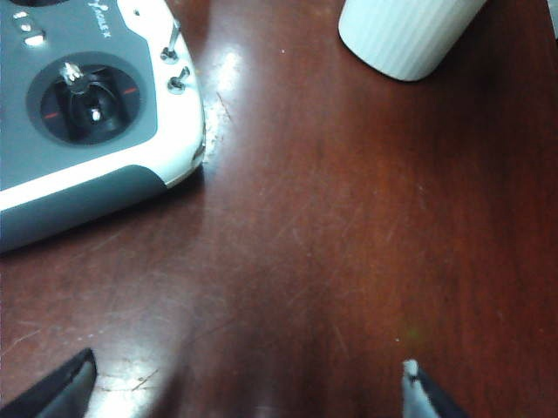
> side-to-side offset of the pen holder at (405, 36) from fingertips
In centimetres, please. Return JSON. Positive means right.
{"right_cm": 8.8}
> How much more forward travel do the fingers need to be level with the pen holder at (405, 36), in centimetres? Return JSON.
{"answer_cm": 23.0}
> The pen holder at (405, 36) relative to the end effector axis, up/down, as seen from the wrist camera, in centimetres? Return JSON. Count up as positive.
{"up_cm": 5.2}
